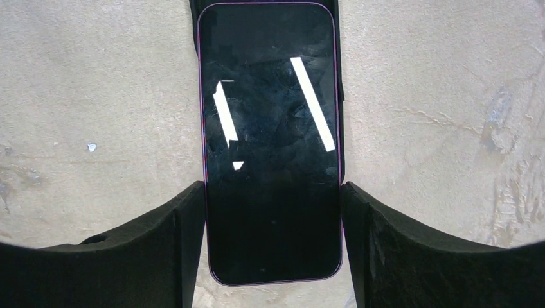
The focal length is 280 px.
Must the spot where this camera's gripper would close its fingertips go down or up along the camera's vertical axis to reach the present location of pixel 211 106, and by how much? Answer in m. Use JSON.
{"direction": "up", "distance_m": 0.041}

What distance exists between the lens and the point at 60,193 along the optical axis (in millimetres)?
183

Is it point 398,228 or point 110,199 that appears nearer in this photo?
point 398,228

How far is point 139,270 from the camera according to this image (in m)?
0.072

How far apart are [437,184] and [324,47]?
127 mm

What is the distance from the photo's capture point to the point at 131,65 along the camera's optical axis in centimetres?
15.9

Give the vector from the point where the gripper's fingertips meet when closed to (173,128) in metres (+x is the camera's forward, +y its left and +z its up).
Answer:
(0.022, 0.063, 0.034)

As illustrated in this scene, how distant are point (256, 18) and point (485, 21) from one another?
0.133m

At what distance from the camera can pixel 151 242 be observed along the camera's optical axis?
0.262 ft

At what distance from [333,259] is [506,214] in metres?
0.153

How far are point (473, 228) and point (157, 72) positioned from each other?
245 mm

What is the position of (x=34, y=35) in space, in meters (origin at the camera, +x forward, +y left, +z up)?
(0.151, 0.133, 0.068)

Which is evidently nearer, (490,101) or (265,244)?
(265,244)

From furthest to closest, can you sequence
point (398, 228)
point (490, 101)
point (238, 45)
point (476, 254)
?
point (490, 101) → point (238, 45) → point (398, 228) → point (476, 254)

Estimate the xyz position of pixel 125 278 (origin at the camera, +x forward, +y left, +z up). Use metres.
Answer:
(0.066, 0.036, -0.029)

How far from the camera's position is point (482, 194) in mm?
199

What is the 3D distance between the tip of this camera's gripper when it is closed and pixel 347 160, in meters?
0.061

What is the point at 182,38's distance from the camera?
15.5 centimetres

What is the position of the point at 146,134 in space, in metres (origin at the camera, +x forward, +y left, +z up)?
(0.173, 0.081, 0.015)

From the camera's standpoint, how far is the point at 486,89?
0.569 ft

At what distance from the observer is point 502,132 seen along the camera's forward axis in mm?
184

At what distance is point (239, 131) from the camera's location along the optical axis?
14.0cm

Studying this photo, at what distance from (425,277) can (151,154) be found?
0.164 m

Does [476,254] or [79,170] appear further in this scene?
[79,170]

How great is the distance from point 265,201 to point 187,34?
4.02 inches

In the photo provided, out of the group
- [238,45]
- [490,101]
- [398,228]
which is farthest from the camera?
[490,101]

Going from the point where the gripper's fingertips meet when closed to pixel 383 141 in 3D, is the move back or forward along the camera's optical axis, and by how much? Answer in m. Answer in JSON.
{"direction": "forward", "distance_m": 0.032}
